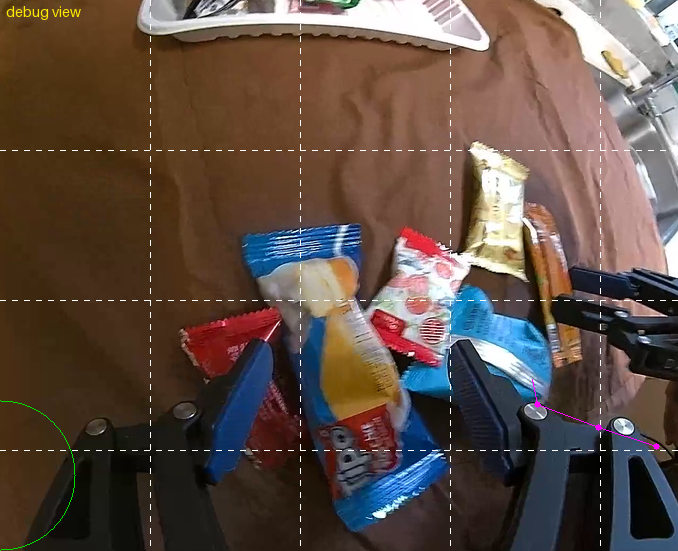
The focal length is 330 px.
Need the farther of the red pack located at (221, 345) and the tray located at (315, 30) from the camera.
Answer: That's the tray.
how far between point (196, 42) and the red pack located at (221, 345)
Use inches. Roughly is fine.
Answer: About 7 inches apart.
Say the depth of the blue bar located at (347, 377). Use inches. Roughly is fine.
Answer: 5 inches or so.
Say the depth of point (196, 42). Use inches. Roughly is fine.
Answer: Approximately 6 inches.
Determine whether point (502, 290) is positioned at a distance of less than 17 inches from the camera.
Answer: Yes
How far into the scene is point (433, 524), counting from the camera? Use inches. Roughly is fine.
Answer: Its depth is about 6 inches.
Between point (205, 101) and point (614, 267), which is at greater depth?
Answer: Point (614, 267), it's more distant.
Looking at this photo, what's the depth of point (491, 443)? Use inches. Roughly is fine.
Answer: Somewhere near 3 inches.
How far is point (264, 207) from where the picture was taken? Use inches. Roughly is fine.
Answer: Approximately 6 inches.
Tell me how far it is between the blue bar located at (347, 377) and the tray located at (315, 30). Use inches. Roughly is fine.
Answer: Approximately 8 inches.
